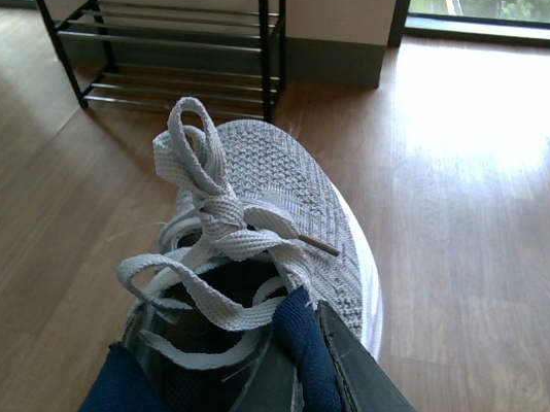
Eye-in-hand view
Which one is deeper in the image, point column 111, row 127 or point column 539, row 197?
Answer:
Point column 111, row 127, it's more distant.
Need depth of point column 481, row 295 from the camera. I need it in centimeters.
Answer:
Somewhere near 67.5 cm.
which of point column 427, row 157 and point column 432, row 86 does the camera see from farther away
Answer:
Probably point column 432, row 86.
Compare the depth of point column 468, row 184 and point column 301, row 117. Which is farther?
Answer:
Point column 301, row 117 sits farther back.
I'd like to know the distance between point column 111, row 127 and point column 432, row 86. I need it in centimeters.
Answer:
They're about 85.8 cm apart.
